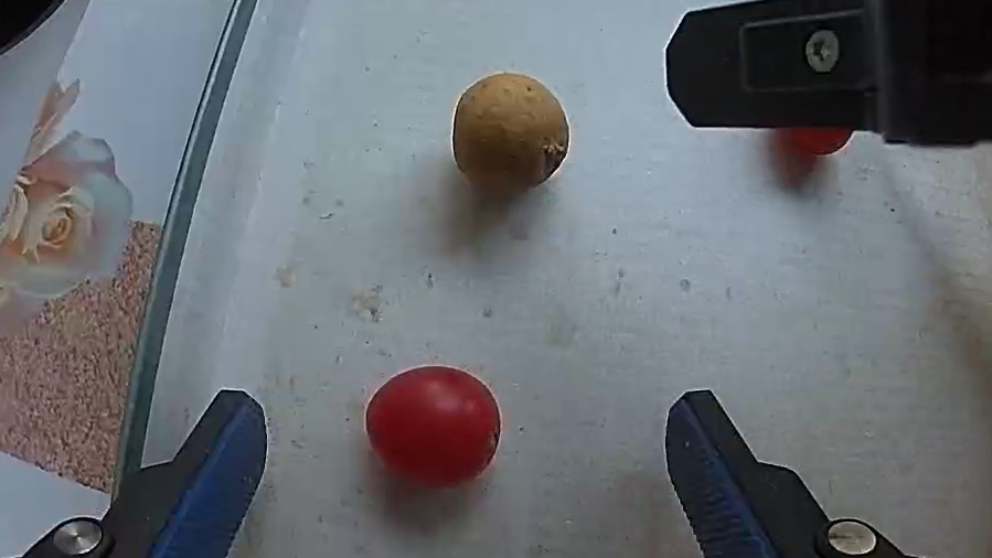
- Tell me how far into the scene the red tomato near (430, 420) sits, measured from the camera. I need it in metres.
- 0.114 metres.
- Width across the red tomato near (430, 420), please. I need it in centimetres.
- 2.4 centimetres.
